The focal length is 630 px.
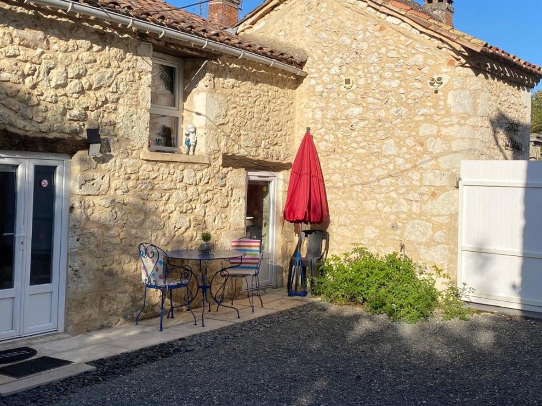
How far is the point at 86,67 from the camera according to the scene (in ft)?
22.3

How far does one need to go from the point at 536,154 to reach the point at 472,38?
36.5ft

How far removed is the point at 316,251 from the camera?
9858 mm

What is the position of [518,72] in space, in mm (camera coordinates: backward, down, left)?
(-9734, -2077, -3938)

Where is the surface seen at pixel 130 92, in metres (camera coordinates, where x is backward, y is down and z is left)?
(-7.27, -1.27, 1.60)

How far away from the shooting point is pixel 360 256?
9.42 meters

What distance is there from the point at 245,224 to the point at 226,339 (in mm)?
2636

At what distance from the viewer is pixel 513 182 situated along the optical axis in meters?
8.05

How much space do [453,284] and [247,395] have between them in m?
4.44

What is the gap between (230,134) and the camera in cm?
874

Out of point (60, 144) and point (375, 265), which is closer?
point (60, 144)

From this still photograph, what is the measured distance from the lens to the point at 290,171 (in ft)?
32.4

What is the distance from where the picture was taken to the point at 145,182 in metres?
7.50

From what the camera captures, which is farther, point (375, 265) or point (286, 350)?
point (375, 265)

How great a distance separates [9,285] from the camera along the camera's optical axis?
634cm

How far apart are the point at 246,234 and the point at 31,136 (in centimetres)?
385

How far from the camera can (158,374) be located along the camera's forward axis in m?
5.64

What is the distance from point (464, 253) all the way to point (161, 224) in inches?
161

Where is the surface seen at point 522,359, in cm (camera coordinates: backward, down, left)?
(-618, 155, -249)

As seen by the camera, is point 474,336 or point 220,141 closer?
point 474,336

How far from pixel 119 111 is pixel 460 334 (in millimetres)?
4637
